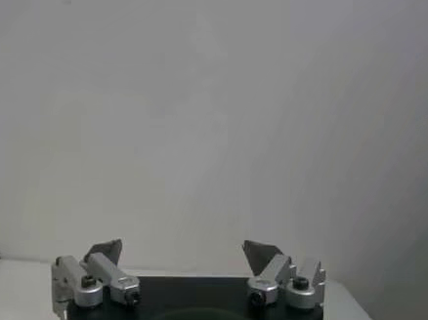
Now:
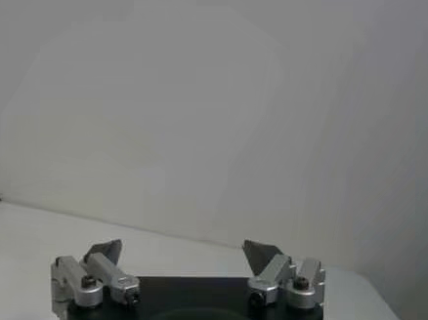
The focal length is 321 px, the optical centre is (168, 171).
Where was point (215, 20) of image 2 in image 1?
[178, 75]
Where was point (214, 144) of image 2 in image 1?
[192, 182]
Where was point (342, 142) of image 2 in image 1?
[303, 166]
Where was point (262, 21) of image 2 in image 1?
[218, 73]
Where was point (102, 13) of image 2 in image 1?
[78, 79]
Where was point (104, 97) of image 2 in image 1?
[88, 151]
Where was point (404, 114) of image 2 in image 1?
[350, 136]
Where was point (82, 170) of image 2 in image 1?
[76, 219]
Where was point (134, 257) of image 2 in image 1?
hidden
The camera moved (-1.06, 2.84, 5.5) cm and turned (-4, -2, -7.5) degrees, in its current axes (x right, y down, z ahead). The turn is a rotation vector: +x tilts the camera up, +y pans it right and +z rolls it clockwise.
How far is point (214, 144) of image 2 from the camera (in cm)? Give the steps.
Match in image 1: (192, 182)
Lens distortion: small
Corrected for the turn = (192, 182) rotated by (4, 2, 7.5) degrees = (203, 163)
Disparity in y = 163 - 144 = 19 px
Pixels from centre = 163 - 171 = -8 px
Depth = (focal length * move down - pixels from centre * move ahead) / disparity = (321 * 2.84 - (-8) * 5.5) / 19 = (911.64 - (-44)) / 19 = 955.64 / 19 = 50.3 cm
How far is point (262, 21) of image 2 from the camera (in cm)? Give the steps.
Match in image 1: (218, 73)
Lens distortion: small
Corrected for the turn = (218, 73) rotated by (4, 2, 7.5) degrees = (245, 56)
Disparity in y = 56 - 21 = 35 px
Pixels from centre = 56 - 171 = -115 px
Depth = (focal length * move down - pixels from centre * move ahead) / disparity = (321 * 2.84 - (-115) * 5.5) / 35 = (911.64 - (-632.5)) / 35 = 1544.14 / 35 = 44.1 cm
